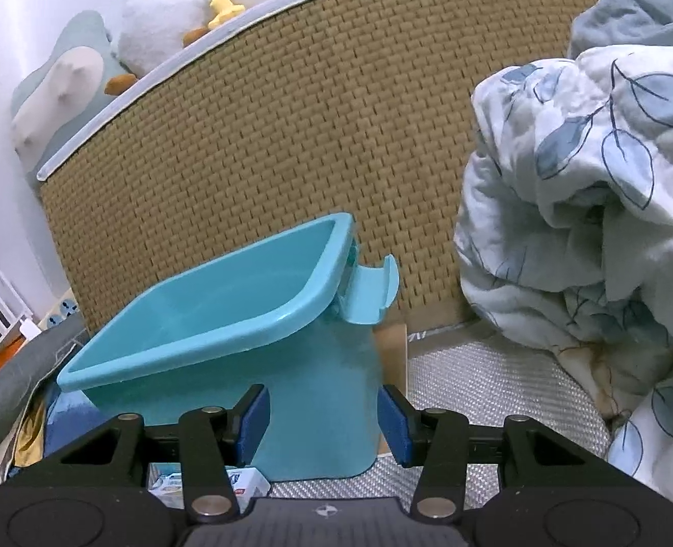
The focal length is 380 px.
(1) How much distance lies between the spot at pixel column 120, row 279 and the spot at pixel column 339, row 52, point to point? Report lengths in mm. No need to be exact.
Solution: about 445 mm
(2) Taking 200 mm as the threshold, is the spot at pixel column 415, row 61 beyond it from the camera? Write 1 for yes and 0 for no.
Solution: 1
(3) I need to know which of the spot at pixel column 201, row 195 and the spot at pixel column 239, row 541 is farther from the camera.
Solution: the spot at pixel column 201, row 195
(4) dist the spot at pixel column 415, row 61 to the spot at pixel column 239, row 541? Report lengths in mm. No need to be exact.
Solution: about 444 mm
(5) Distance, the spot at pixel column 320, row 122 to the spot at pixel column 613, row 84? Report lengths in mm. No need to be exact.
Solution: about 333 mm
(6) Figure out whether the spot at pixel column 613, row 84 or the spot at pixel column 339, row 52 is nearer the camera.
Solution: the spot at pixel column 613, row 84
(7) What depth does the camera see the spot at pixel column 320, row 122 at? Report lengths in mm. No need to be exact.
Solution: about 412 mm
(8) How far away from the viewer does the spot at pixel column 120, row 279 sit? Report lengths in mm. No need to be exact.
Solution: about 519 mm
